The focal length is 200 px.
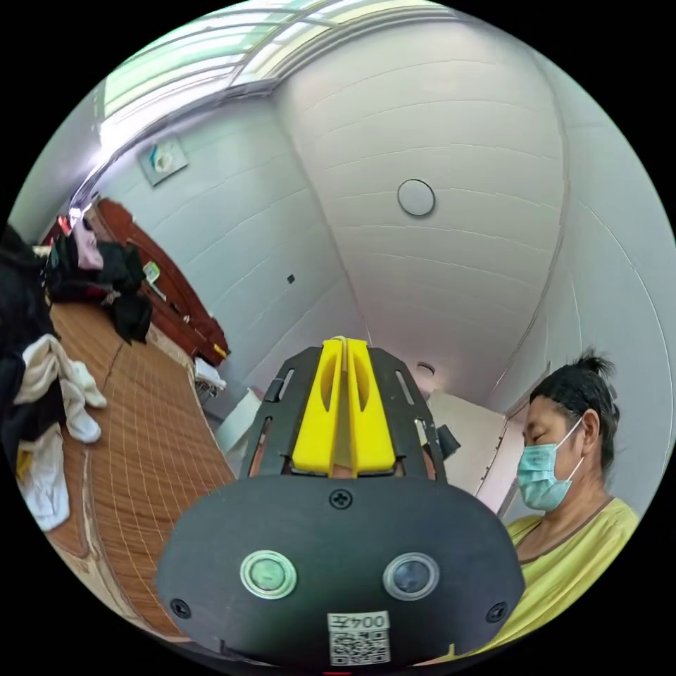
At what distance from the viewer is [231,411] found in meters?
2.556

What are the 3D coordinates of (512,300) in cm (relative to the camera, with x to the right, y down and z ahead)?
(201.7, -52.0, 178.9)

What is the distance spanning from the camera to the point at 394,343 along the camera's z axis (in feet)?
13.156

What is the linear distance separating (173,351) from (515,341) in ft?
13.405

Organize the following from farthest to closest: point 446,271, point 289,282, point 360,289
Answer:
point 360,289 → point 289,282 → point 446,271

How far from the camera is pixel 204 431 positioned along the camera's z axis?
3.334 ft

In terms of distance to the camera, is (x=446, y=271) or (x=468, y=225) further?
(x=446, y=271)

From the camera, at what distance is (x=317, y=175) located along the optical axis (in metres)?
2.136

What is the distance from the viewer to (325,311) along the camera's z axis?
3.412 m

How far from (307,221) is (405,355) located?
3.076 metres

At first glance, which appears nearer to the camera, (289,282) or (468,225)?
(468,225)

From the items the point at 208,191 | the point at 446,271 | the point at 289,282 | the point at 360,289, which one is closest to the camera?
the point at 208,191

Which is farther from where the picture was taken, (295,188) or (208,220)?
(295,188)

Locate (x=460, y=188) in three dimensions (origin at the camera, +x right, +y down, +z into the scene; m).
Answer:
(1.161, -1.511, 1.356)

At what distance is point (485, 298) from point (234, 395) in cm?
358.9

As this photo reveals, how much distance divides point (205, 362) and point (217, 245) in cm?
135.6

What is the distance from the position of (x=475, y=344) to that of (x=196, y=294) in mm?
3801

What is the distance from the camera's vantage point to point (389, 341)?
4.051 metres

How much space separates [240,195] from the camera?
175.6cm

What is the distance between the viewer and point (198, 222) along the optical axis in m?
1.565

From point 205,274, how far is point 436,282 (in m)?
2.817

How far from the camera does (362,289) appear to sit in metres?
3.392

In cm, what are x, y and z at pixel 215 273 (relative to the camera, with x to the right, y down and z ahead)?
(-143.9, -81.5, 193.8)
